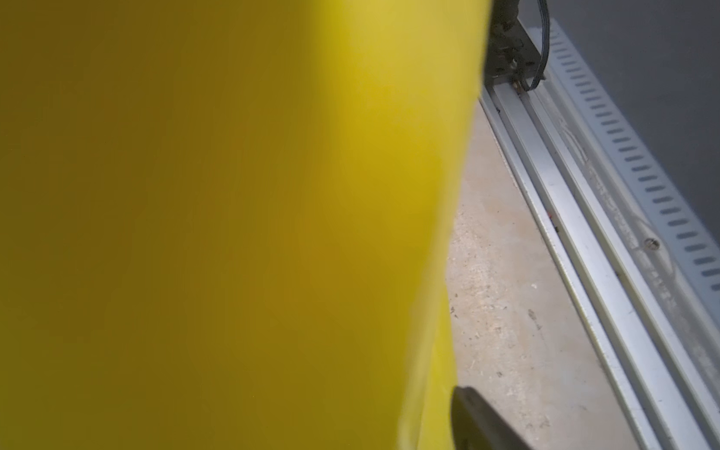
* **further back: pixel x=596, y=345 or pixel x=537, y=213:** pixel x=537, y=213
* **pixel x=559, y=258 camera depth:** 25.0 cm
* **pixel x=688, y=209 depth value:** 26.3 cm
